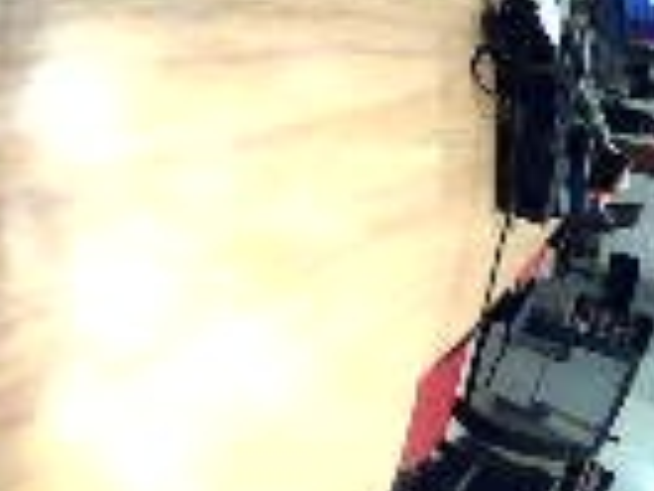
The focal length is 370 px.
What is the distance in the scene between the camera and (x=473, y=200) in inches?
12.29

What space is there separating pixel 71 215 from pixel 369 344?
4.23 inches

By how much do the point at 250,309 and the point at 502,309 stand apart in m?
1.013

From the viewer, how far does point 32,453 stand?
0.162 ft

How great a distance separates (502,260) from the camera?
43.1 cm

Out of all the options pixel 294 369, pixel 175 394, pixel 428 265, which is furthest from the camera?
pixel 428 265

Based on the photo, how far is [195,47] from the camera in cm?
6.2

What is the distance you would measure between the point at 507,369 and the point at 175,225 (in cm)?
441.5

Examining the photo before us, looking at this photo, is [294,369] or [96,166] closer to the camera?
[96,166]

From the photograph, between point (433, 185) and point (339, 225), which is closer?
point (339, 225)

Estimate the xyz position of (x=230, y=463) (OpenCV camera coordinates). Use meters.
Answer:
(-0.024, 0.062, 0.093)

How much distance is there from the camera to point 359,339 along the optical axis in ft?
0.414

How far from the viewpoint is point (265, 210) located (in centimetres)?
8.3

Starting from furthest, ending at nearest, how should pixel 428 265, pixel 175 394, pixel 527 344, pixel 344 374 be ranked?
1. pixel 527 344
2. pixel 428 265
3. pixel 344 374
4. pixel 175 394

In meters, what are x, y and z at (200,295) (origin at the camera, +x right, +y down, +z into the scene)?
(-0.026, 0.010, 0.073)

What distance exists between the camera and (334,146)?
3.79 inches

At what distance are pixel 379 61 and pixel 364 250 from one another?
0.055 metres

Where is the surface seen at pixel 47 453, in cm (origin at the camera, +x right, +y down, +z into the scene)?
(-5.2, 4.2, 5.2)

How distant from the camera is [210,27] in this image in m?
0.063

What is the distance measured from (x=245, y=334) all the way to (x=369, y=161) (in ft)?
0.196

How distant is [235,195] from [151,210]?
0.063 ft

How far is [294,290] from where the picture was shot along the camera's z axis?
0.096m

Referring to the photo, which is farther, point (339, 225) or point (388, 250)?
point (388, 250)
